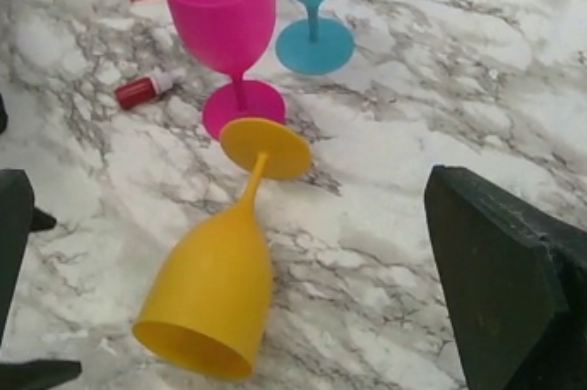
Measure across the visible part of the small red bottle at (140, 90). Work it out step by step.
Physical size ≈ 6.1 cm
Opposite edges: (117, 100), (179, 75)
Size in pixels = √((179 − 117)² + (100 − 75)²) = 67 px
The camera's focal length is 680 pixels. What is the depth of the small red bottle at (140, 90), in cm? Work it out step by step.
Depth = focal length × physical size ÷ size in pixels = 680 × 6.1 ÷ 67 = 61.9 cm
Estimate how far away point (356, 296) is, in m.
0.48
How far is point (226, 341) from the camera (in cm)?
40.6
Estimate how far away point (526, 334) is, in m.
0.10
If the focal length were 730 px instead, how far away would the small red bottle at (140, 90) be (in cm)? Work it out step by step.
Depth = focal length × physical size ÷ size in pixels = 730 × 6.1 ÷ 67 = 66.5 cm
